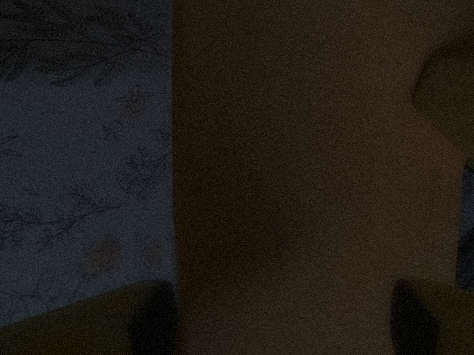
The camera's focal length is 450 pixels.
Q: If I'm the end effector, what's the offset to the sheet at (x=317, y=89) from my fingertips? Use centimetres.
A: Travel 0.9 centimetres right, 3.3 centimetres up and 3.7 centimetres forward.
